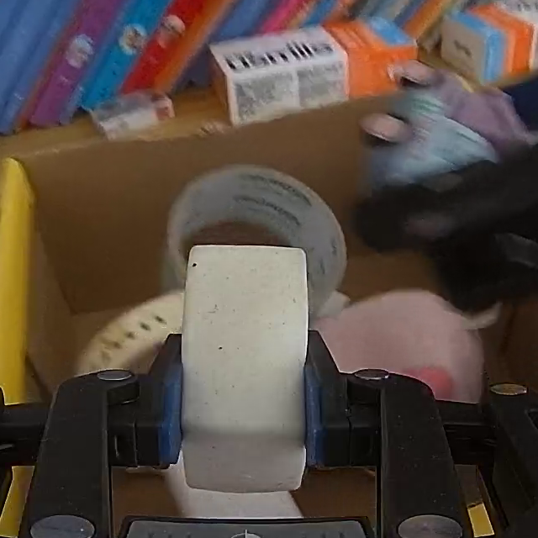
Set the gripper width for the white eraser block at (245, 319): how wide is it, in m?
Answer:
That'd be about 0.024 m.
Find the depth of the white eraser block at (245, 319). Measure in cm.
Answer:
About 13.2 cm from the camera.
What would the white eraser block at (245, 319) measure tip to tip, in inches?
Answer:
Looks like 2.2 in.
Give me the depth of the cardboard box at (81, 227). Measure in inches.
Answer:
Approximately 12.9 in.
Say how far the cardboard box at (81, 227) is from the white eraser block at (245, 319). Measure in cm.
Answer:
Straight line: 21.4 cm.
